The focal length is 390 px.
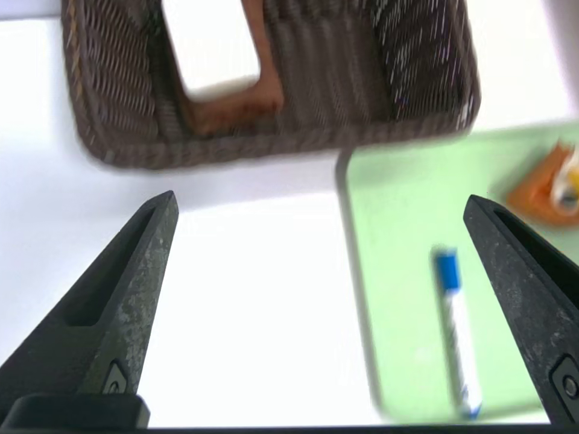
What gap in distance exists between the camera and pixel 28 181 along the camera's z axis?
1.198 feet

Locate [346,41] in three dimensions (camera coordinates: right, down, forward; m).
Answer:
(0.059, -0.180, 0.399)

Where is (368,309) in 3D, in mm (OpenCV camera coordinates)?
(73, 85, 358)

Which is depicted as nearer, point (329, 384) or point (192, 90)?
point (192, 90)

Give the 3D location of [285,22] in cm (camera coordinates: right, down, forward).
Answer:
(-0.4, -19.8, 39.3)

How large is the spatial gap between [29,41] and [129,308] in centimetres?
43.3

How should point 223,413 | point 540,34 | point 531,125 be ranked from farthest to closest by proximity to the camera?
point 540,34 > point 531,125 > point 223,413

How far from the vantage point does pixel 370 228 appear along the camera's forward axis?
0.37 meters

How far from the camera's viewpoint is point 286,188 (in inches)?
14.90

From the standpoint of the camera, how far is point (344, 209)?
1.239ft

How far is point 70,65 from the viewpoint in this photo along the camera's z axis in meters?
0.28

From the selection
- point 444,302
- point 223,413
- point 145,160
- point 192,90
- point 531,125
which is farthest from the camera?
point 531,125

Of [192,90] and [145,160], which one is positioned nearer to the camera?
[145,160]

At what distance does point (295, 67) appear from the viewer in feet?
1.28

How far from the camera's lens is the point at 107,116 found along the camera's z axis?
0.952 feet

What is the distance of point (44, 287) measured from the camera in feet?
1.14

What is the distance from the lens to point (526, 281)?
0.296ft

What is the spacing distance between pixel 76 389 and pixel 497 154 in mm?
426

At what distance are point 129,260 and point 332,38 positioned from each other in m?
0.37

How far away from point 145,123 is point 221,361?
0.728 feet

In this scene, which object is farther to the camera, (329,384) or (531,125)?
(531,125)

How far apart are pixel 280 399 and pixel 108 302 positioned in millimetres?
299

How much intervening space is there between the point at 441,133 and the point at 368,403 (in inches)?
9.42
